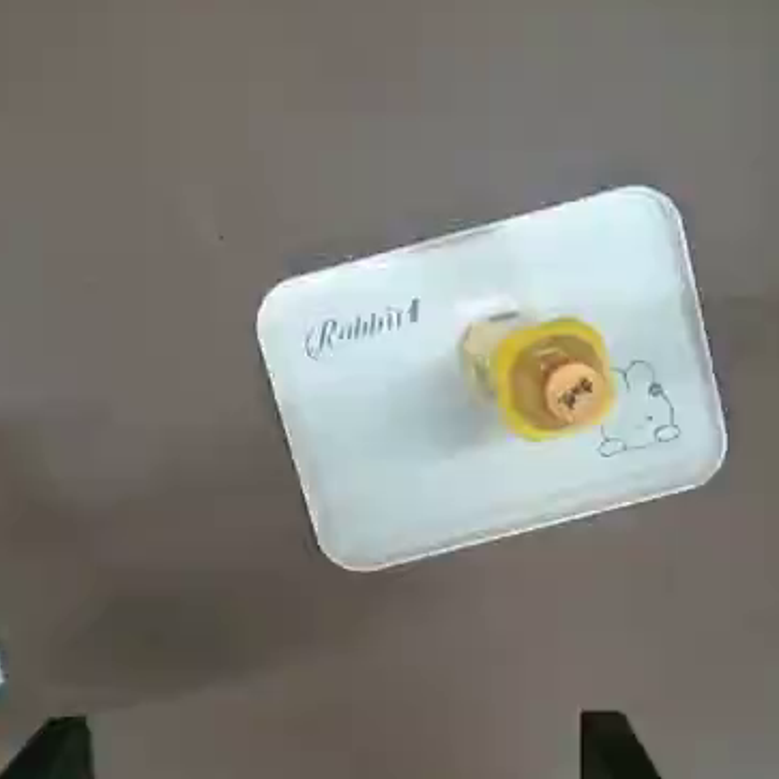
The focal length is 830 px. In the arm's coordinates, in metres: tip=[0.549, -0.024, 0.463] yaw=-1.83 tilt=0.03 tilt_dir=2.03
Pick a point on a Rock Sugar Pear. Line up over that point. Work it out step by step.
Rock Sugar Pear: at (559, 376)
Where the gripper would land: (395, 417)
Error right in the picture ≈ 0.081 m
Error up in the picture ≈ 0.046 m
Picture right, in the arm's axes = (cos(yaw), sin(yaw)) = (cos(-1.83), sin(-1.83)) = (-0.256, -0.967)
Picture up, in the arm's axes = (-sin(yaw), cos(yaw)) = (0.967, -0.256)
Move = error right * picture right + error up * picture up = 0.081 * (-0.256, -0.967) + 0.046 * (0.967, -0.256) = (0.024, -0.090) m
New position = tip + move = (0.549, -0.024) + (0.024, -0.090) = (0.573, -0.114) m
Length of the move = sqrt(0.024^2 + (-0.090)^2) = 0.093 m
Lined up already (within 0.02 m)? 0.093 >= 0.02, so no
